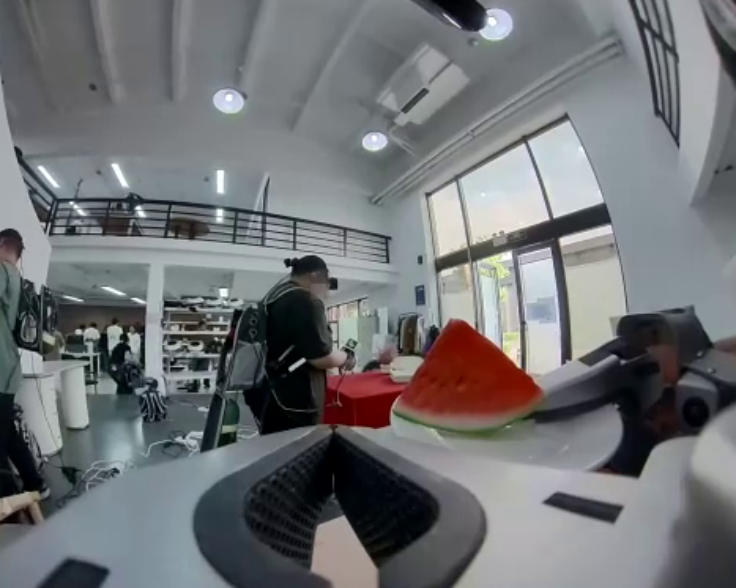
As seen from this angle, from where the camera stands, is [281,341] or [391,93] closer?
[281,341]

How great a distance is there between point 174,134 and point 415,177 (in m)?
5.496

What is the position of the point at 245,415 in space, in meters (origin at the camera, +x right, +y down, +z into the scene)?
(-1.571, 1.596, 2.628)

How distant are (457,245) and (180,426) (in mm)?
5610

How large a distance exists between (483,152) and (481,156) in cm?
13.7

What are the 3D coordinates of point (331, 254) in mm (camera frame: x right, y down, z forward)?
(-771, -860, 5106)

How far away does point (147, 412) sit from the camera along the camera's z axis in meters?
1.869

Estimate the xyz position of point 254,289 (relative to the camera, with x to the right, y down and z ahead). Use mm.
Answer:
(-2685, -134, 5276)

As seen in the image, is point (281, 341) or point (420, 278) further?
point (420, 278)

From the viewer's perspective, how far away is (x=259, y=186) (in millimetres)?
5529

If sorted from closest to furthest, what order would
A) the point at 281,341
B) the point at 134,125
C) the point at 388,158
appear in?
the point at 281,341 < the point at 134,125 < the point at 388,158

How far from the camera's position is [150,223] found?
3406 mm

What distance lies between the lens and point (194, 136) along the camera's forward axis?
3.890 m

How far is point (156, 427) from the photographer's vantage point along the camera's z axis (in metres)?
1.758

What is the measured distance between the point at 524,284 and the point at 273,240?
15.687ft

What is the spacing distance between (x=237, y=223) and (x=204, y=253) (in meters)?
1.007

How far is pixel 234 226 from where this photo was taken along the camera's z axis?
13.720 ft

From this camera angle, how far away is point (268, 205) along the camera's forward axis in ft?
15.822

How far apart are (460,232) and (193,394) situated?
19.802 ft

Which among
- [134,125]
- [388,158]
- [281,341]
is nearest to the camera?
[281,341]

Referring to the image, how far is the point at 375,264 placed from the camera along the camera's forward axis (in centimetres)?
557.1

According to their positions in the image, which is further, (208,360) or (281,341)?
(208,360)

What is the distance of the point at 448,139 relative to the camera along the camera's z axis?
439.6 cm
